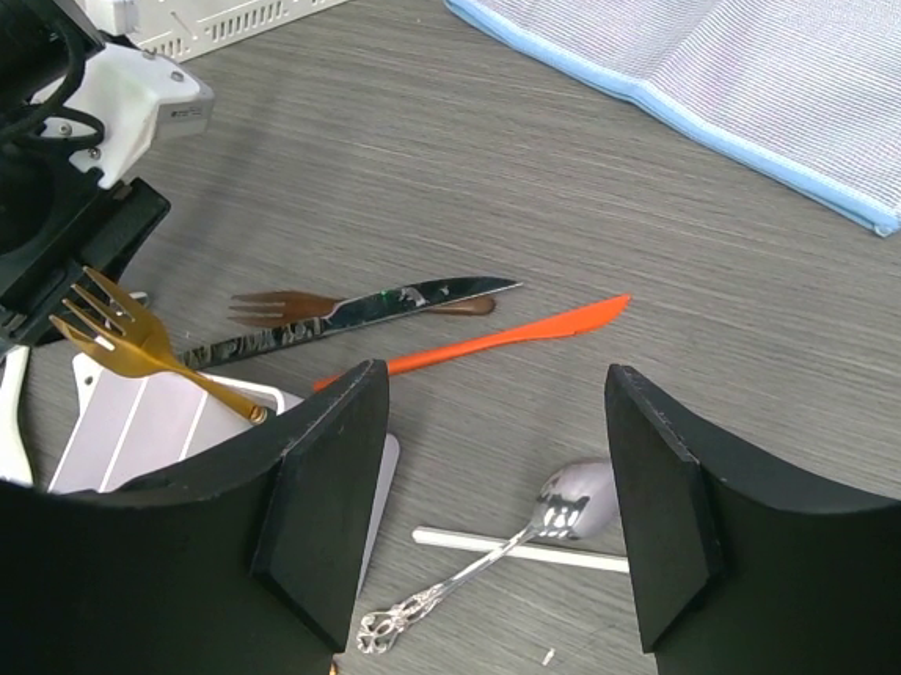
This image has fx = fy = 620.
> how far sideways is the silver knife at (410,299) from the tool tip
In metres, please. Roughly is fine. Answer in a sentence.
The arm's lateral step to align the jaws with the silver knife at (410,299) is 0.05 m to the left.
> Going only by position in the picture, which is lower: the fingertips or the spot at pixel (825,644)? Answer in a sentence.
In the picture, the spot at pixel (825,644) appears lower than the fingertips.
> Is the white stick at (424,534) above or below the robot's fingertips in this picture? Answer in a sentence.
In the picture, the white stick at (424,534) is below the robot's fingertips.
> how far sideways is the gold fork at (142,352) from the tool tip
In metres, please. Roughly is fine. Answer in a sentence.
The arm's lateral step to align the jaws with the gold fork at (142,352) is 0.12 m to the left.
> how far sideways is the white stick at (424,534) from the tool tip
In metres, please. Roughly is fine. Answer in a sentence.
The arm's lateral step to align the jaws with the white stick at (424,534) is 0.04 m to the left.
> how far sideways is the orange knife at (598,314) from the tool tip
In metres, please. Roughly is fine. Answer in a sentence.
The arm's lateral step to align the jaws with the orange knife at (598,314) is 0.05 m to the right.
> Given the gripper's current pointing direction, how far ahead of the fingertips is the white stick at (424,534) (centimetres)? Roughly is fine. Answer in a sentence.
Along where the gripper points, the separation between its tips and the white stick at (424,534) is 3 cm.
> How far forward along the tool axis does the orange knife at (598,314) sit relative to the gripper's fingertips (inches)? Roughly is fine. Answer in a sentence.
Ignoring sideways offset, the orange knife at (598,314) is ahead of the fingertips along the tool axis by 5 in.
